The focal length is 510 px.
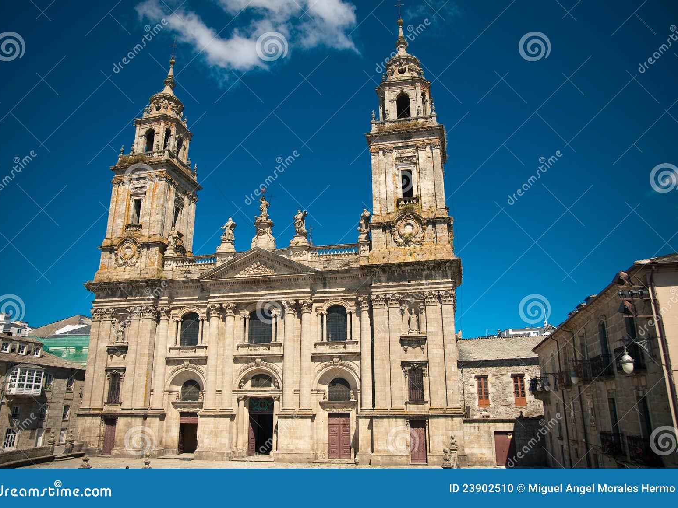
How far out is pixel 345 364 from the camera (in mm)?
33001

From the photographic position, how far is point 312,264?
35.7 meters

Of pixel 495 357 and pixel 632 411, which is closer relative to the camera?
pixel 632 411

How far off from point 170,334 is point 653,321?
30076 millimetres

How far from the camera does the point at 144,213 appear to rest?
1577 inches

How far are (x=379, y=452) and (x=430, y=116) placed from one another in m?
22.9

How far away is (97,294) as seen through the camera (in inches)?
1513

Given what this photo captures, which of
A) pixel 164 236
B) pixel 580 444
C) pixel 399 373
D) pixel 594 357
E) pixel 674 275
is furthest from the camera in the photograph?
pixel 164 236

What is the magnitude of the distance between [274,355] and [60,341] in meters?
38.3

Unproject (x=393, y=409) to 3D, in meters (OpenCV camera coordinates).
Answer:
(3.22, 9.29, 30.66)

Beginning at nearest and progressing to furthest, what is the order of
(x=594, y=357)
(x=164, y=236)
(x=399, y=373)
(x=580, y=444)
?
1. (x=594, y=357)
2. (x=580, y=444)
3. (x=399, y=373)
4. (x=164, y=236)

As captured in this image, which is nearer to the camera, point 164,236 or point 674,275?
point 674,275

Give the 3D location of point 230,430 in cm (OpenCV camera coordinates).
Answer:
(-700, 1138, 3308)

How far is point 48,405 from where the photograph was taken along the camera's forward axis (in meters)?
41.6

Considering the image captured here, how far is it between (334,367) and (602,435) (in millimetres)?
16036

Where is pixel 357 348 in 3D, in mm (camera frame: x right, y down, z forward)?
(1199, 6102, 33190)

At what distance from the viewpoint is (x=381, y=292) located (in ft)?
108

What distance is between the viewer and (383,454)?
2977 cm

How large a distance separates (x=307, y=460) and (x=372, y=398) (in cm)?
542

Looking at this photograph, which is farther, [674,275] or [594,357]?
[594,357]

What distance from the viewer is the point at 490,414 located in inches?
1622

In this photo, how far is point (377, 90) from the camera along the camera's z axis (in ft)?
131

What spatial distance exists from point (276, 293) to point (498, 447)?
1881cm
